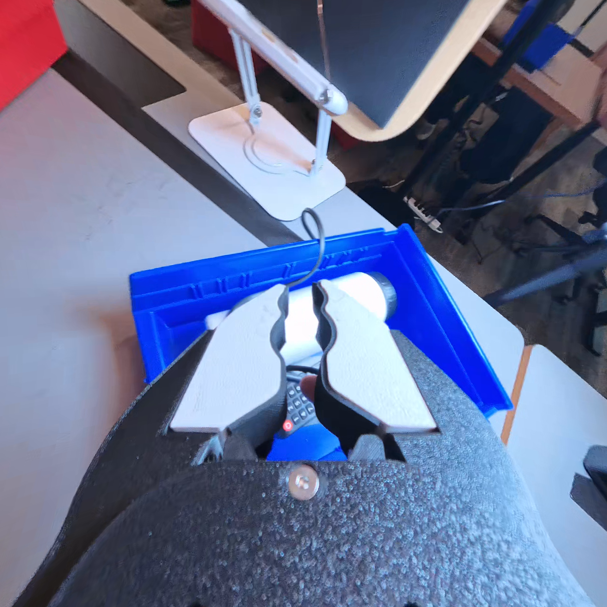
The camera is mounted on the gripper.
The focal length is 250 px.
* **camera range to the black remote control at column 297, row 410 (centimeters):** 25.7
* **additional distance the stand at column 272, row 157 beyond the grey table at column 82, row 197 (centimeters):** 9.6
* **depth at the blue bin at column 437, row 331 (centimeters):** 28.6
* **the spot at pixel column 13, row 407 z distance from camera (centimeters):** 22.0
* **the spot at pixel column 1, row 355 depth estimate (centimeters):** 23.1
